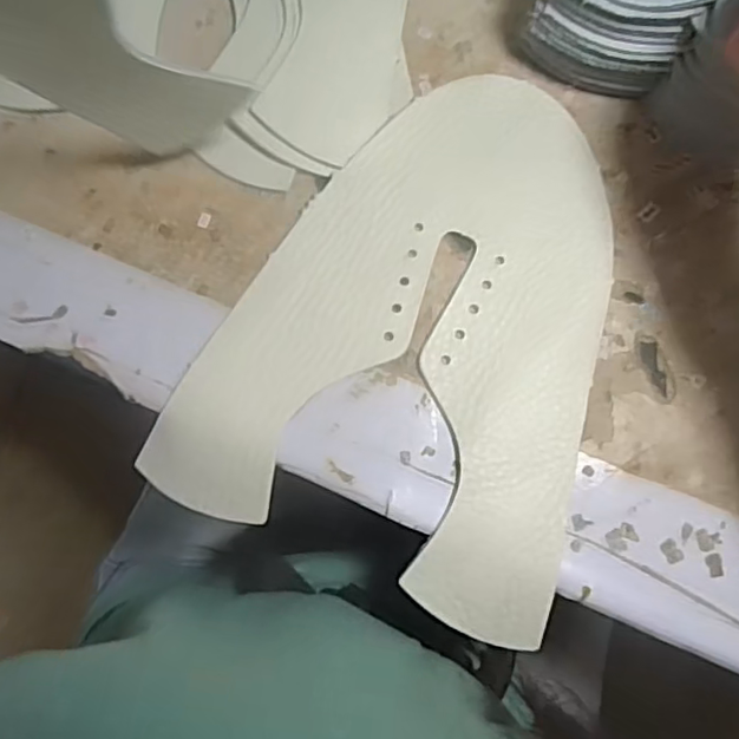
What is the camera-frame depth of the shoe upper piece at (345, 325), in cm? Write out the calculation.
Edges: (461, 79), (254, 524)
True size parallel to the image plane ≈ 24.0 cm
Size in the image = √((461 - 254)² + (524 - 79)²) = 491 px
Focal length ≈ 700 px
Depth = focal length · true size / size in the image = 700 · 24.0 / 491 = 34.2 cm
